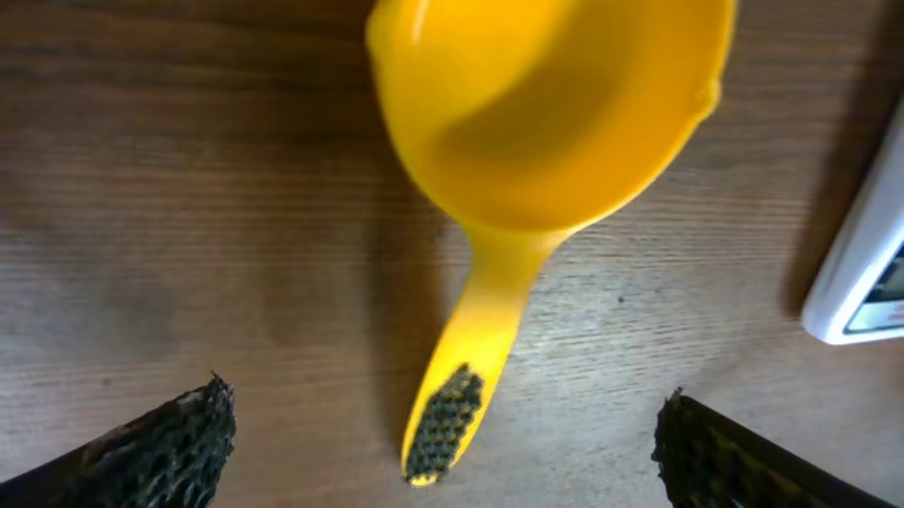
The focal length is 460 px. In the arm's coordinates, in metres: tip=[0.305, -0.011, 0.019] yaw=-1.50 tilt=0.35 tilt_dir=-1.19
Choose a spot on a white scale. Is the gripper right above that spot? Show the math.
White scale: at (855, 301)
Spot straight below the gripper: (409, 338)
Offset right in the picture ≈ 0.158 m
Offset up in the picture ≈ -0.005 m, ignoring height (the point only appears above the landing spot because of the viewpoint)
Picture right, in the arm's axes = (cos(yaw), sin(yaw)) = (cos(-1.50), sin(-1.50)) = (0.071, -0.997)
Picture up, in the arm's axes = (-sin(yaw), cos(yaw)) = (0.997, 0.071)
Move = offset right · picture right + offset up · picture up = 0.158 · (0.071, -0.997) + (-0.005) · (0.997, 0.071) = (0.006, -0.158) m
Target = tip + move = (0.305, -0.011) + (0.006, -0.158) = (0.311, -0.169) m
Distance to move = √(0.006² + (-0.158)²) = 0.158 m
Lined up (within 0.02 m)? 0.158 ≥ 0.02, so no
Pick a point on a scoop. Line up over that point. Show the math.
Scoop: at (547, 93)
Spot straight below the gripper: (409, 338)
Offset right in the picture ≈ 0.032 m
Offset up in the picture ≈ 0.063 m
Picture right, in the arm's axes = (cos(yaw), sin(yaw)) = (cos(-1.50), sin(-1.50)) = (0.071, -0.997)
Picture up, in the arm's axes = (-sin(yaw), cos(yaw)) = (0.997, 0.071)
Move = offset right · picture right + offset up · picture up = 0.032 · (0.071, -0.997) + 0.063 · (0.997, 0.071) = (0.065, -0.027) m
Target = tip + move = (0.305, -0.011) + (0.065, -0.027) = (0.370, -0.038) m
Distance to move = √(0.065² + (-0.027)²) = 0.070 m
Lined up already (within 0.02 m)? 0.070 ≥ 0.02, so no
